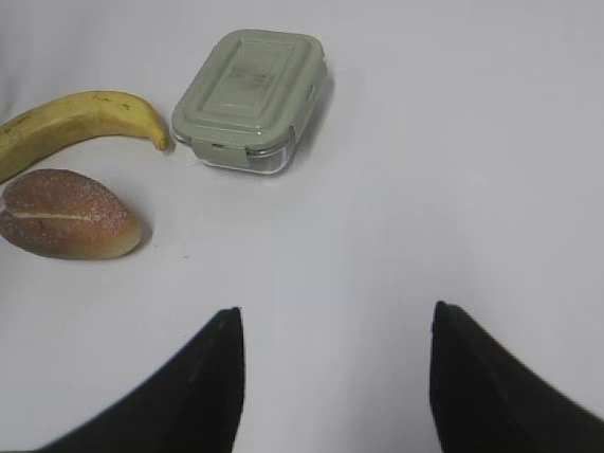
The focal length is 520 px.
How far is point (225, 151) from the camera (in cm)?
40.3
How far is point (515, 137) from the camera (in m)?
0.446
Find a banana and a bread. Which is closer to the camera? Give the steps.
Banana: at (78, 116), depth ≈ 46.4 cm
Bread: at (59, 214), depth ≈ 37.0 cm
Depths: 37.0 < 46.4
Closer to the camera: bread
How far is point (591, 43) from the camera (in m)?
0.505
